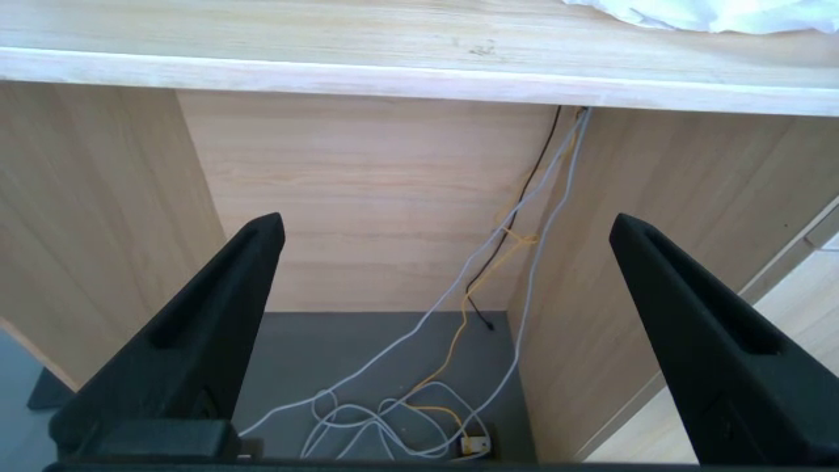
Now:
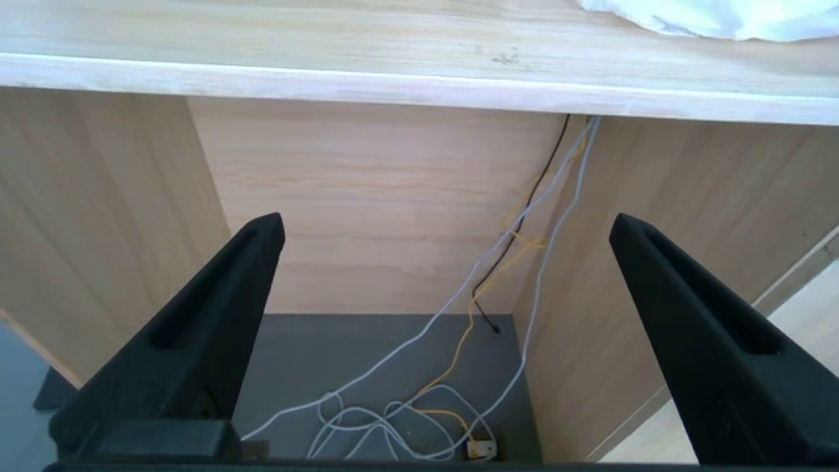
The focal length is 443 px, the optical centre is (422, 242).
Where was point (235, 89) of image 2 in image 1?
[213, 81]
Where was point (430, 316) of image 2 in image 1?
[423, 313]
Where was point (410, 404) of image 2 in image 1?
[405, 401]
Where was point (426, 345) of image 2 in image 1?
[420, 342]
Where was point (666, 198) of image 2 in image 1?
[654, 192]
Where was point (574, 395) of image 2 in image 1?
[567, 390]
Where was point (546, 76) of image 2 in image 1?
[521, 67]
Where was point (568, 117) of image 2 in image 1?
[558, 112]
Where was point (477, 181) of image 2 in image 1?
[469, 178]
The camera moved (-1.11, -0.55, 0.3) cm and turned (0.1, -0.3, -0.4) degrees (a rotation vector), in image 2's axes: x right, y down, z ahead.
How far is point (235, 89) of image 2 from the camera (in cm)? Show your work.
Match in image 1: (213, 81)
Lens distortion: small
Without the rotation = (213, 81) rotated by (-0.1, 0.3, 0.4) degrees = (217, 81)
Shift in x = 217 - 235 = -18 px
Pixels from centre = 217 - 422 = -205 px
Depth = (focal length * move right - pixels from centre * move ahead) / shift = (443 * (-1.11) - (-205) * 0.3) / (-18) = (-491.73 - (-61.5)) / (-18) = -430.23 / (-18) = 23.9 cm
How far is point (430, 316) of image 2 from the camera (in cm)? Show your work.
Match in image 1: (423, 313)
Lens distortion: small
Without the rotation = (423, 313) rotated by (-0.1, 0.3, 0.4) degrees = (425, 314)
Shift in x = 425 - 430 = -5 px, too small to triangulate
Depth by eye: about 124.0 cm
